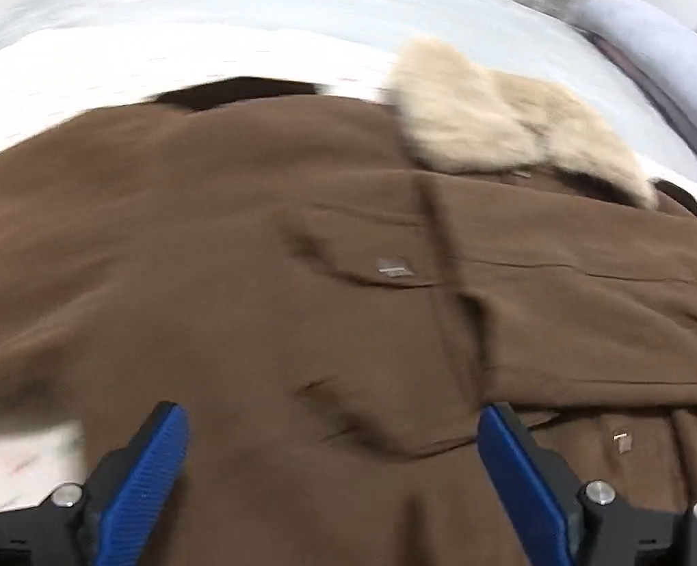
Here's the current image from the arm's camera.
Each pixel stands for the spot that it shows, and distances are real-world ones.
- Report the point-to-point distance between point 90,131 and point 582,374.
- 13 inches
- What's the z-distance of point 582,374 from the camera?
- 8 inches
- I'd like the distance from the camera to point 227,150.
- 10 inches
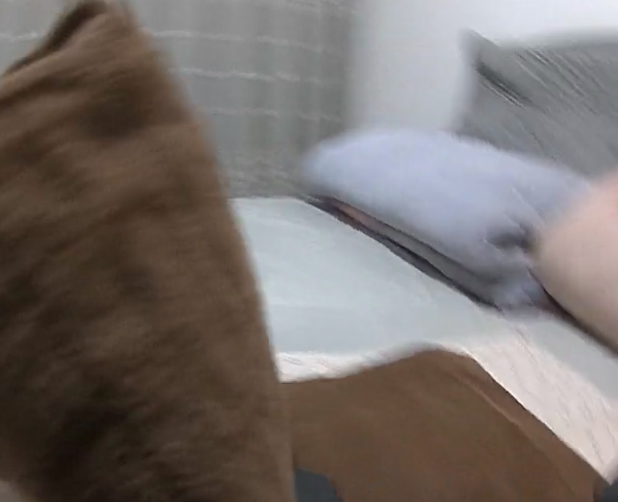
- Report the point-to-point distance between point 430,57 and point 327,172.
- 40 inches
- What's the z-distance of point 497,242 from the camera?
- 34 inches
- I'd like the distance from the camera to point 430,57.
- 78 inches
